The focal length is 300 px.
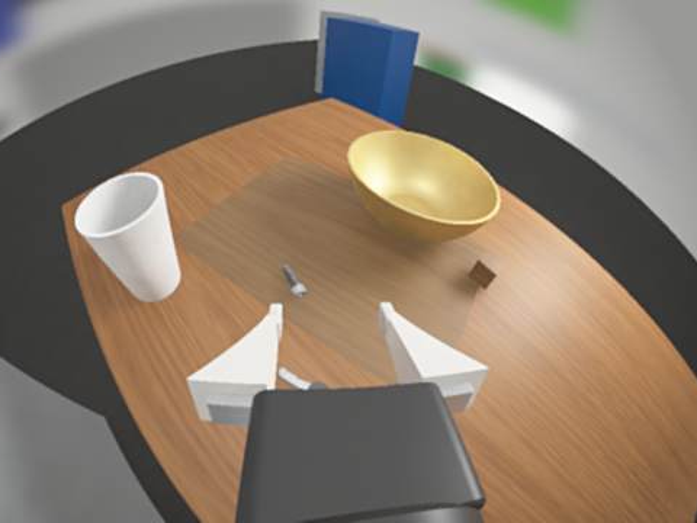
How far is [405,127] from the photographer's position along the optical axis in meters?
2.235

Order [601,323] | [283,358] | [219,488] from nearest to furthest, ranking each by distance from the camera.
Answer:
[219,488]
[283,358]
[601,323]

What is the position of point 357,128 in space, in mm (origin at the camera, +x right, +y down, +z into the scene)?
(23, -245, 529)

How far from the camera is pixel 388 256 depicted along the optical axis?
32.9cm

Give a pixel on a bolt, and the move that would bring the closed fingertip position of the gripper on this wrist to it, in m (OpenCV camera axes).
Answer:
[294,284], offset (-0.040, -0.008, 0.104)

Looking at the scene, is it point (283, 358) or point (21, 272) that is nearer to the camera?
point (283, 358)

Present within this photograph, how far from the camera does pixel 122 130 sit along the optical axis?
71.03 inches

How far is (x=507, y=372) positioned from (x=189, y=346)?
29.5cm

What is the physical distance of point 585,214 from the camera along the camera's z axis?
1.954 meters

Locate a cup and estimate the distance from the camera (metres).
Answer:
(135, 243), 0.183 metres

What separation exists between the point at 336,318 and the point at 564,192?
266.6cm

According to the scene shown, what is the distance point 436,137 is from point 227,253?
229.3 cm

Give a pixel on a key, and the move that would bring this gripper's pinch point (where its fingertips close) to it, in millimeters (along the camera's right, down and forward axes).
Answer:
[299, 382], offset (-26, 66, 53)

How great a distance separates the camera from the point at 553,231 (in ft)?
1.397

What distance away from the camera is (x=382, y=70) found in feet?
4.648

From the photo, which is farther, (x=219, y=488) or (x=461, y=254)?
(x=461, y=254)

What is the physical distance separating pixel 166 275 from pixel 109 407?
873 millimetres

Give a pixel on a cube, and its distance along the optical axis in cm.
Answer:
(487,269), 30.7 cm

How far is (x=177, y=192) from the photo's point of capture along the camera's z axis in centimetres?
35.0

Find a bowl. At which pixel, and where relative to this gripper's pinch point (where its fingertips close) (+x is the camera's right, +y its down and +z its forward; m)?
[421,186], offset (0.114, -0.132, 0.239)

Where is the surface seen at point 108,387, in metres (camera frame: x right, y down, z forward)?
(-0.777, 0.427, 0.721)

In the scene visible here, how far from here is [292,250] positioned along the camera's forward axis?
0.314 meters
